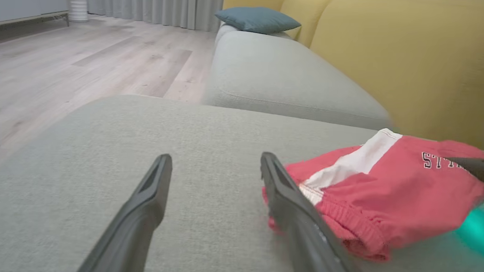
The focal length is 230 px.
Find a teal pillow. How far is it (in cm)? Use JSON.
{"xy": [259, 20], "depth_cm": 156.2}
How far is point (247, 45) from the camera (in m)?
1.068
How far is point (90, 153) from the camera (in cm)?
29.1
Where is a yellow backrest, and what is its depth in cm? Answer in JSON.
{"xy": [419, 46], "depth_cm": 64.9}
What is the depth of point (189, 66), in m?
1.870
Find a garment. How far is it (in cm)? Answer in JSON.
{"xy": [392, 196], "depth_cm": 20.7}
